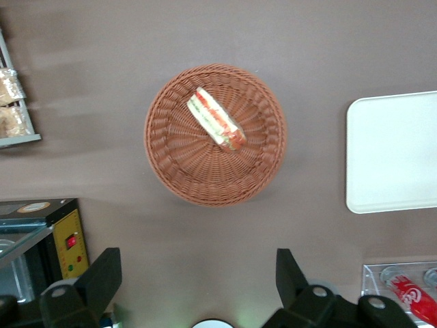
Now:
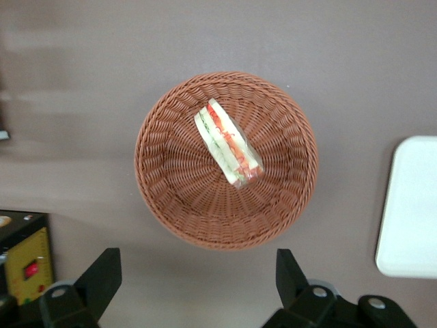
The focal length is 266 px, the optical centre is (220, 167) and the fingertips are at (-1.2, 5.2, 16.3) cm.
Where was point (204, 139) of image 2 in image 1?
[196, 117]
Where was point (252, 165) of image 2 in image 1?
[234, 128]
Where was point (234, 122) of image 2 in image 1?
[218, 102]
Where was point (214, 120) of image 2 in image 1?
[202, 102]
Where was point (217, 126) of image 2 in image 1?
[205, 106]
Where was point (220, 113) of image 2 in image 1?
[206, 96]
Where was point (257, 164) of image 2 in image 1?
[237, 128]
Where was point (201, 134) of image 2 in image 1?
[193, 115]
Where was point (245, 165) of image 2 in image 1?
[228, 129]
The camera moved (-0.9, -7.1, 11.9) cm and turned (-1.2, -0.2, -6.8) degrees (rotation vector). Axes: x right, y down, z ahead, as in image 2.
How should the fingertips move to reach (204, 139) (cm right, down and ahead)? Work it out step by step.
Same point in image 1: (196, 117)
Lens distortion: small
Corrected for the turn = (196, 117) rotated by (1.2, 0.2, 6.8) degrees = (203, 109)
Shift in y = 109 - 139 = -30 px
Pixels from centre = 109 - 167 = -58 px
Depth = (focal length * move down - pixels from centre * move ahead) / shift = (266 * (-7.1) - (-58) * 11.9) / (-30) = (-1888.6 - (-690.2)) / (-30) = -1198.4 / (-30) = 39.9 cm
Right of the camera = (x - centre x) * depth / focal length = (204 - 220) * 39.9 / 266 = -2.4 cm
Down from the camera = (y - centre y) * depth / focal length = (139 - 167) * 39.9 / 266 = -4.2 cm
Offset = (right, down, depth) - fingertips = (-2.4, -4.2, 39.9) - (-1.2, 5.2, 16.3) = (-1.2, -9.4, 23.6) cm
Between the fingers? no
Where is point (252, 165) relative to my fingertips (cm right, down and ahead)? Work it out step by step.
Same point in image 1: (234, 128)
Lens distortion: small
Corrected for the turn = (234, 128) rotated by (1.2, 0.2, 6.8) degrees = (240, 124)
Shift in y = 124 - 165 = -41 px
Pixels from centre = 124 - 167 = -43 px
Depth = (focal length * move down - pixels from centre * move ahead) / shift = (266 * (-7.1) - (-43) * 11.9) / (-41) = (-1888.6 - (-511.7)) / (-41) = -1376.9 / (-41) = 33.6 cm
Right of the camera = (x - centre x) * depth / focal length = (252 - 220) * 33.6 / 266 = 4.0 cm
Down from the camera = (y - centre y) * depth / focal length = (165 - 167) * 33.6 / 266 = -0.3 cm
Offset = (right, down, depth) - fingertips = (4.0, -0.3, 33.6) - (-1.2, 5.2, 16.3) = (5.2, -5.5, 17.3) cm
Between the fingers? no
